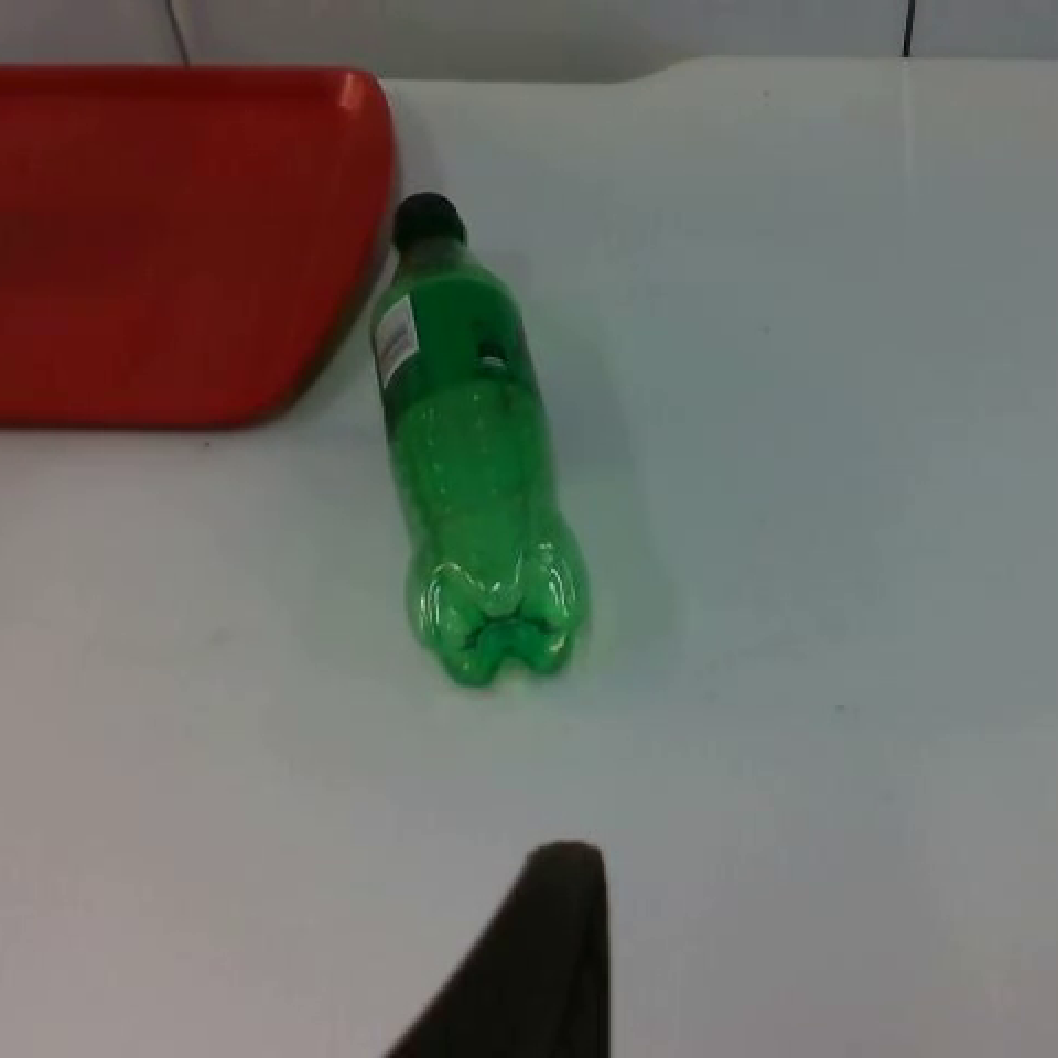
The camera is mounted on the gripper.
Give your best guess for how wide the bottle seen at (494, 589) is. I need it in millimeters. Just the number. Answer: 58
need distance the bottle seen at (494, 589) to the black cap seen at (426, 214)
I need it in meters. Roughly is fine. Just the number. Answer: 0.21
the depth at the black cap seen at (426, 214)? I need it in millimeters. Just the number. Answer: 580
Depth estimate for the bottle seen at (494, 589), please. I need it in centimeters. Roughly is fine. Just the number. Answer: 45
